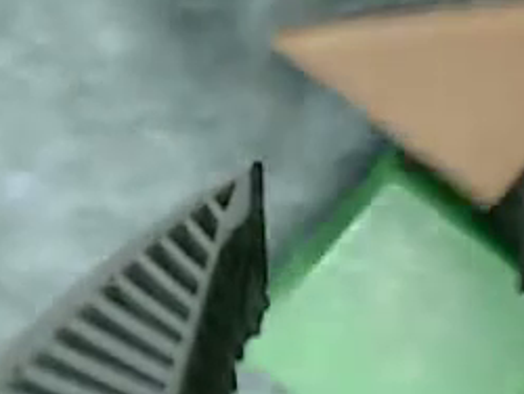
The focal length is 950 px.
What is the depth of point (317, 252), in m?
0.124
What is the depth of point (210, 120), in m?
0.124
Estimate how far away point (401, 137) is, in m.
0.116
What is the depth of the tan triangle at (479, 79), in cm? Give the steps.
Real span ≈ 2.5 cm
Edge pixels: (470, 0), (495, 204)
Span in pixels = √((495 - 470)² + (204 - 0)²) = 206 px
Depth = focal length × real span / span in pixels = 950 × 2.5 / 206 = 11.5 cm
